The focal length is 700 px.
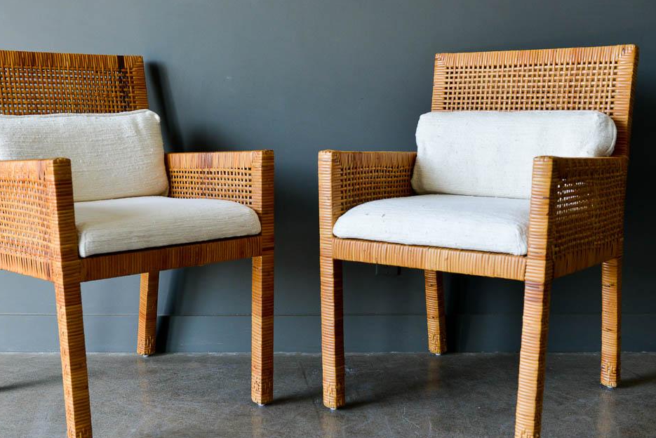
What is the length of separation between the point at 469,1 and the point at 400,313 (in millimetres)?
1030

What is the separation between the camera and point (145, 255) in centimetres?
158

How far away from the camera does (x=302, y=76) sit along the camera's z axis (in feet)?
7.52

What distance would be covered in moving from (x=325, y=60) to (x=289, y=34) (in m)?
0.14

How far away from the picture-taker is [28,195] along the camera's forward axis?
153cm

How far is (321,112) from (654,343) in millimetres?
1319

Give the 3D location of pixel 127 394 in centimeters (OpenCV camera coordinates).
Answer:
(-55, 48, 192)

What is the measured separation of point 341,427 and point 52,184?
34.4 inches

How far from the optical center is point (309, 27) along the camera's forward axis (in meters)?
2.28

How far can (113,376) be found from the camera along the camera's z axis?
2.08 m

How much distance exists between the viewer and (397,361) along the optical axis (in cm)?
224

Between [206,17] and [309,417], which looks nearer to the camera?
[309,417]

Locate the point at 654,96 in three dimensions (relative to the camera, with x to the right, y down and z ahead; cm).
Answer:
(103, -39, 226)

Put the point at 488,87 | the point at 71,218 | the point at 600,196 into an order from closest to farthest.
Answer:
the point at 71,218
the point at 600,196
the point at 488,87

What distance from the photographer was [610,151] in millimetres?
1852

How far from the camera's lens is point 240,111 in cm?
231

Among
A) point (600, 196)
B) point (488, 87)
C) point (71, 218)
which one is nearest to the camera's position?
point (71, 218)

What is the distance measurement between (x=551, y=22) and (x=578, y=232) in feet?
2.98

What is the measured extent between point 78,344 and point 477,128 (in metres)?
1.17

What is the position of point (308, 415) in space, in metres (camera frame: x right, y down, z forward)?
(-0.05, 0.50, 1.78)

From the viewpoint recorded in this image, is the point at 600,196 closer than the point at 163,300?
Yes

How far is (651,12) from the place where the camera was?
2.22 m

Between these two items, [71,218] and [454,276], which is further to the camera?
[454,276]
